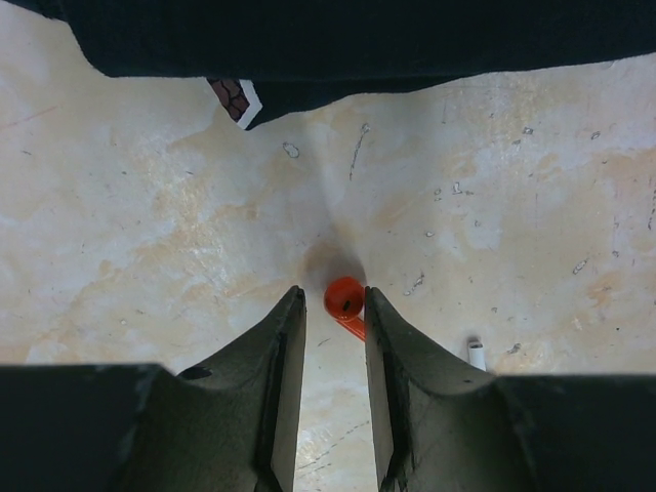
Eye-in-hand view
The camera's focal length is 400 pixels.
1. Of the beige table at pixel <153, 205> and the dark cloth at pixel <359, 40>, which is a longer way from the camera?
The beige table, it's more distant.
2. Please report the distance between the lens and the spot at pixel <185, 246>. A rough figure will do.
The spot at pixel <185, 246> sits about 15 centimeters away.
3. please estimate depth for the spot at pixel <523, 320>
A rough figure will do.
16 centimeters, roughly.
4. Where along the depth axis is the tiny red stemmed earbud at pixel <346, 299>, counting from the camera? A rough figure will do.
I'd say 15 centimeters.
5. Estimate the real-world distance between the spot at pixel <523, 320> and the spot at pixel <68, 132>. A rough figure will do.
Around 18 centimeters, point to point.
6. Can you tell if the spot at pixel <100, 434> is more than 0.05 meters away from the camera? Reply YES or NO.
NO.
